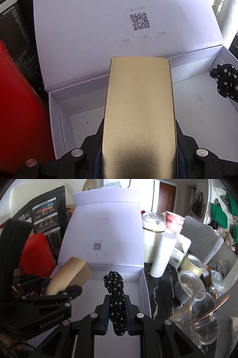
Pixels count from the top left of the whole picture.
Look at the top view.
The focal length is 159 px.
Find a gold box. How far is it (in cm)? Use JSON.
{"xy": [138, 126], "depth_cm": 9.2}
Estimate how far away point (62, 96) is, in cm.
14.8
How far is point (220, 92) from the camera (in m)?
0.12
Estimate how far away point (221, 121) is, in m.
0.18
